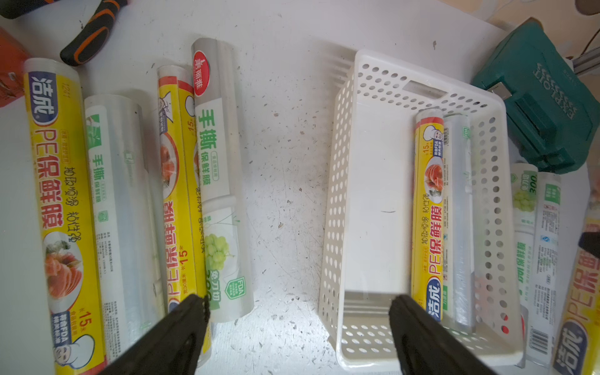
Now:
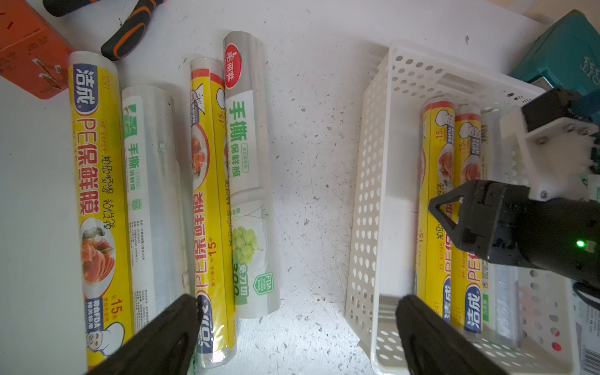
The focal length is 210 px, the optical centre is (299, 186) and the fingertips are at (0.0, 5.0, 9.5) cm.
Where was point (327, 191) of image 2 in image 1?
[300, 194]
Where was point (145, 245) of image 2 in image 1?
[113, 256]
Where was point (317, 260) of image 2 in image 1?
[291, 261]
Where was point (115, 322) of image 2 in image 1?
[84, 335]
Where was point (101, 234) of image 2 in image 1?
[66, 248]
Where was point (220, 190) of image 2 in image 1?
[191, 199]
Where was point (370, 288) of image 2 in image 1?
[337, 287]
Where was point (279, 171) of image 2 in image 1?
[253, 176]
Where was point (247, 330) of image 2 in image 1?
[222, 332]
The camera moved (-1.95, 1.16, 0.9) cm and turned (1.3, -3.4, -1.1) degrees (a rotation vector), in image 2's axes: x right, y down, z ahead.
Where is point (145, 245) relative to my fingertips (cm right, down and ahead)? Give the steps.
Same point in image 1: (113, 256)
Lens distortion: small
Corrected for the turn = (113, 256) rotated by (-1.3, 3.4, 1.1) degrees = (132, 254)
Disparity in x = 132 − 145 = -13 px
Pixels from centre = 132 − 299 = -167 px
Depth = (focal length × move right − pixels from centre × move ahead) ÷ disparity = (210 × (-1.95) − (-167) × 0.9) ÷ (-13) = (-409.5 − (-150.3)) ÷ (-13) = -259.2 ÷ (-13) = 19.9 cm
Right of the camera ≈ -14.6 cm
Down from the camera ≈ 5.3 cm
From the fingertips = (right, down, depth) − fingertips = (-14.6, 5.3, 19.9) − (0.0, 5.0, 9.5) = (-14.6, 0.3, 10.4) cm
Between the fingers? no
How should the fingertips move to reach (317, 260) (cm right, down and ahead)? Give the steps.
Same point in image 1: (291, 261)
Lens distortion: small
Corrected for the turn = (291, 261) rotated by (-1.3, 3.4, 1.1) degrees = (302, 266)
Disparity in x = 302 − 317 = -15 px
Pixels from centre = 302 − 299 = 3 px
Depth = (focal length × move right − pixels from centre × move ahead) ÷ disparity = (210 × (-1.95) − 3 × 0.9) ÷ (-15) = (-409.5 − 2.7) ÷ (-15) = -412.2 ÷ (-15) = 27.5 cm
Right of the camera ≈ 2.4 cm
Down from the camera ≈ 9.1 cm
From the fingertips = (right, down, depth) − fingertips = (2.4, 9.1, 27.5) − (0.0, 5.0, 9.5) = (2.4, 4.1, 18.0) cm
Between the fingers? no
